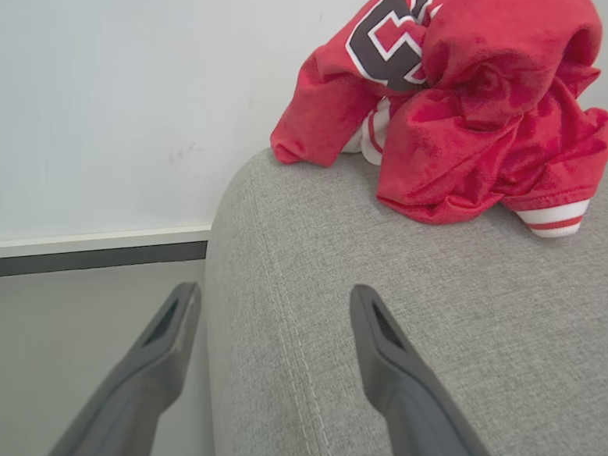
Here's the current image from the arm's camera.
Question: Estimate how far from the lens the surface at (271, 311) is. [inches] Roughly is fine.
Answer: The surface at (271, 311) lies at roughly 8 in from the camera.

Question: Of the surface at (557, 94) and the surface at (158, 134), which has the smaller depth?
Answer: The surface at (557, 94) and the surface at (158, 134) differ in depth, and the closer of them is the surface at (557, 94).

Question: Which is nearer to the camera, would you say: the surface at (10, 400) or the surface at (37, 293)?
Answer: In the depth comparison of the surface at (10, 400) and the surface at (37, 293), the closer one is the surface at (10, 400).

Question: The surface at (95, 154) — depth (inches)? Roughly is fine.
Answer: The surface at (95, 154) appears at a camera distance of 21 in.

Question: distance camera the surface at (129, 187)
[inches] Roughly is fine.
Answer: The z-distance from the camera to the surface at (129, 187) is 22 in.

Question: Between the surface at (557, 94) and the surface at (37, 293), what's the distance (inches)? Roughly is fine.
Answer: Straight-line distance, the surface at (557, 94) to the surface at (37, 293): 28 in.

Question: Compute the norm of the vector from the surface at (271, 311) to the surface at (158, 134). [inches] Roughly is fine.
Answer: Straight-line distance, the surface at (271, 311) to the surface at (158, 134): 17 in.

